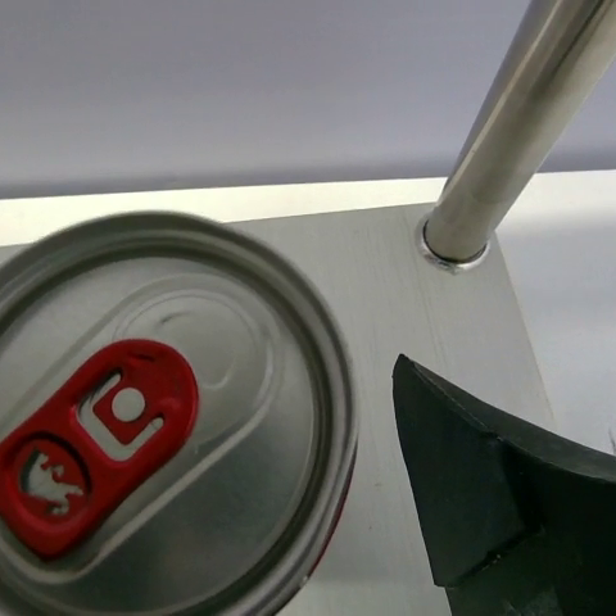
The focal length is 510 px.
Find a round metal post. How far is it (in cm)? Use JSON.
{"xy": [517, 114], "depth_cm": 13.3}
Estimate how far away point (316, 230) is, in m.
0.20
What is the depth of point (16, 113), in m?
0.23
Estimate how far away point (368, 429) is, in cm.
17.2
